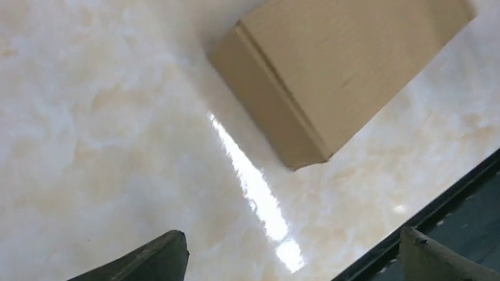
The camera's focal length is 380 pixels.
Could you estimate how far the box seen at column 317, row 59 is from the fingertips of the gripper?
I'd put it at 0.116 meters.
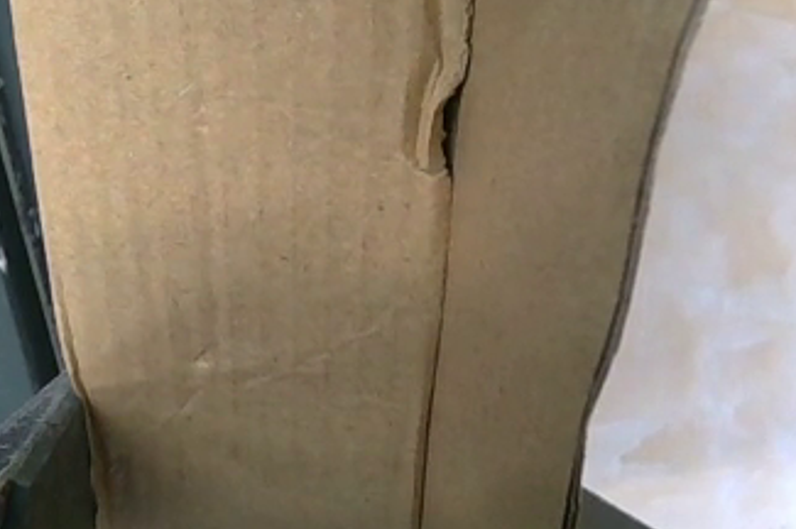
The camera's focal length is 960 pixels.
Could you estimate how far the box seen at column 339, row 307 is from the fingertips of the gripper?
I'd put it at 0.044 meters.
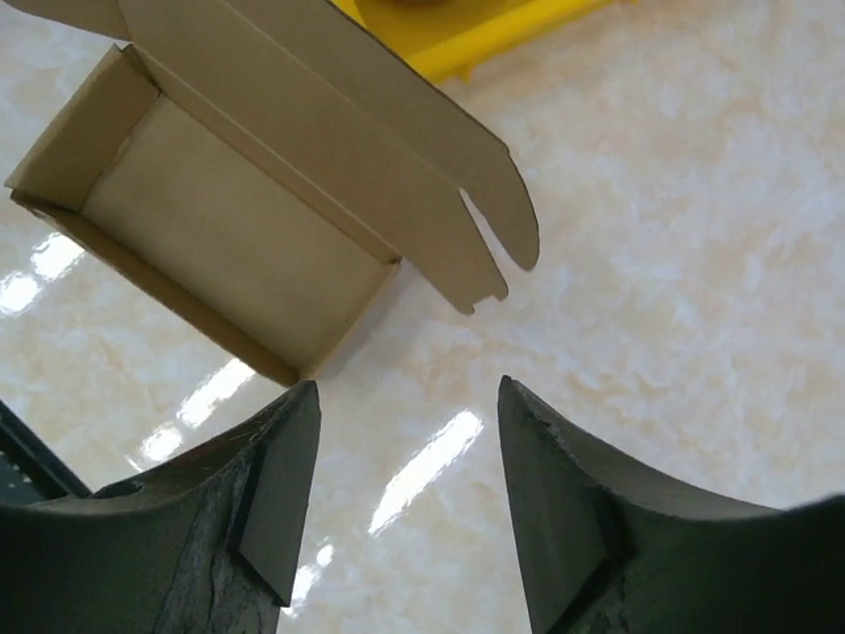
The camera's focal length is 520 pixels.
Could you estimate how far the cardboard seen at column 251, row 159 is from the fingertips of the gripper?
I'd put it at 0.235 meters.
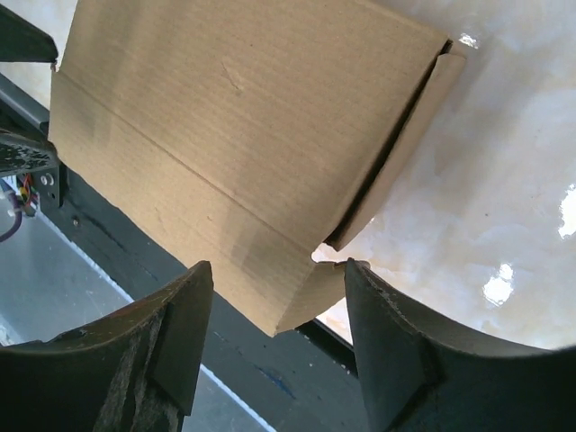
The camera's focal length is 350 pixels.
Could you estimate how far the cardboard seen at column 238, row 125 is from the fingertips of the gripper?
I'd put it at 0.061 meters.
